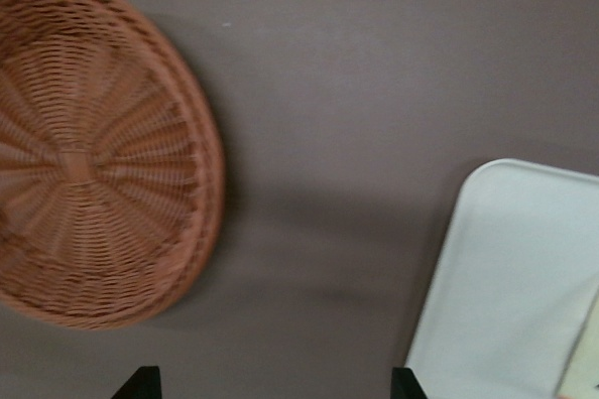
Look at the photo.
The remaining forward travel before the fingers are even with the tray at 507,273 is 192 millimetres.
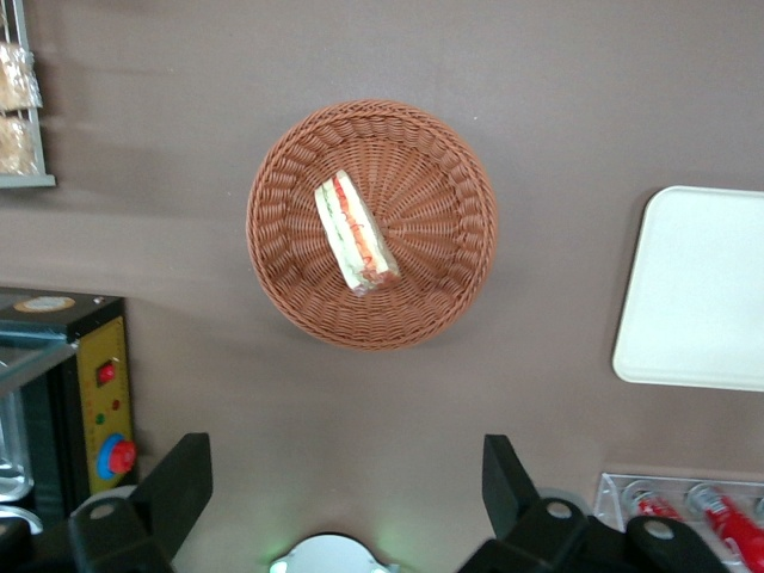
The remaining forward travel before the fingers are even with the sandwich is 351 millimetres.
